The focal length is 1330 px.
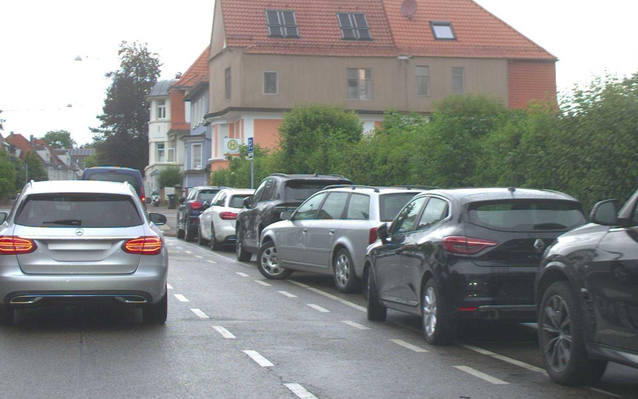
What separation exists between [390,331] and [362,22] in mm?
61499

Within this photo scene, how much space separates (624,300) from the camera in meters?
8.61

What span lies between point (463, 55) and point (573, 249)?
63.7 metres

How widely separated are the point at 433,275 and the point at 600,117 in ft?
23.4

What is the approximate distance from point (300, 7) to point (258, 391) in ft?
214

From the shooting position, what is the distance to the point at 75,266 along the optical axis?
40.1ft

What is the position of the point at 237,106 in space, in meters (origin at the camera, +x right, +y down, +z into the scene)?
(-4.37, -4.97, 71.49)

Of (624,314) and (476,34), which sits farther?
(476,34)

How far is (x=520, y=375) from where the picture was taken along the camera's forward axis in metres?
9.69

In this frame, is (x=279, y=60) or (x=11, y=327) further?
(x=279, y=60)

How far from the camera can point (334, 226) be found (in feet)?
62.1

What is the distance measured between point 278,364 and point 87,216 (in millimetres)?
2968

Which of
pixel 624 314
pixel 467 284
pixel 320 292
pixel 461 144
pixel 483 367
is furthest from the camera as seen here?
pixel 461 144

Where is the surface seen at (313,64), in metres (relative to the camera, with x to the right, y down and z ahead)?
(-0.29, -7.13, 70.74)

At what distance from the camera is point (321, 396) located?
8.79m

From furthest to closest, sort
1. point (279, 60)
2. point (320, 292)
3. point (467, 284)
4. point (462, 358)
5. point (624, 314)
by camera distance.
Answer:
point (279, 60)
point (320, 292)
point (467, 284)
point (462, 358)
point (624, 314)

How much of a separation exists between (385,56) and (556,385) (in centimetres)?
6279

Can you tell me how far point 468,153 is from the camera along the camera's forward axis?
24.8 metres

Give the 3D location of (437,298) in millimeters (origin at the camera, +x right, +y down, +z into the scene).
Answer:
(1092, 911, 12311)

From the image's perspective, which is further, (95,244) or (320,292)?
(320,292)

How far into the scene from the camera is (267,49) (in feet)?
231

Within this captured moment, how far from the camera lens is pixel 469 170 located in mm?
24980

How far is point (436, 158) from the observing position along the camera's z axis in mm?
26661
